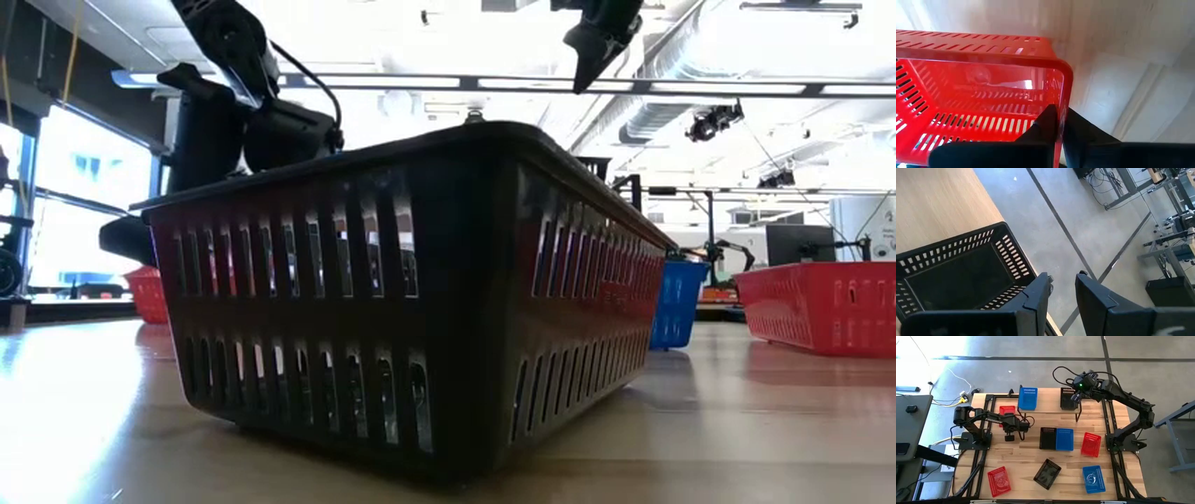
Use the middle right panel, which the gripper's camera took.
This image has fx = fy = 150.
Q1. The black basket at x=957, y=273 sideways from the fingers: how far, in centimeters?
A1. 14.7 cm left

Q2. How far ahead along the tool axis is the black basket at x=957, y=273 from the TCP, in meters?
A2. 0.104 m

